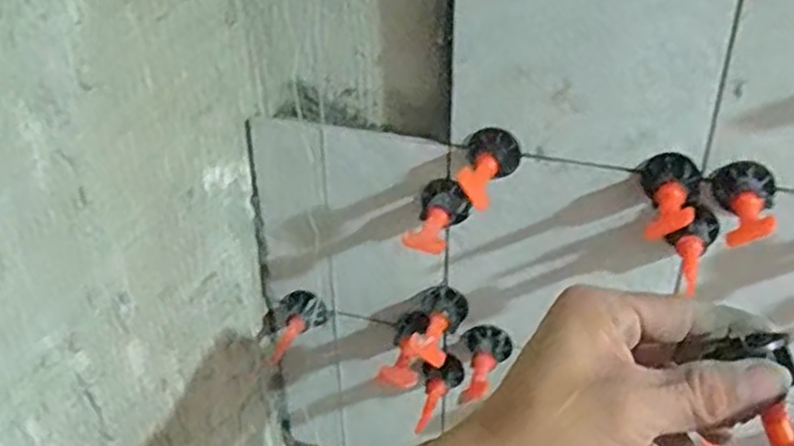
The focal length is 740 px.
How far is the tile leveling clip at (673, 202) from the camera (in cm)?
40.2
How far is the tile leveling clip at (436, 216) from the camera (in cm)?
45.5
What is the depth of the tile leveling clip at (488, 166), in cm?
43.8
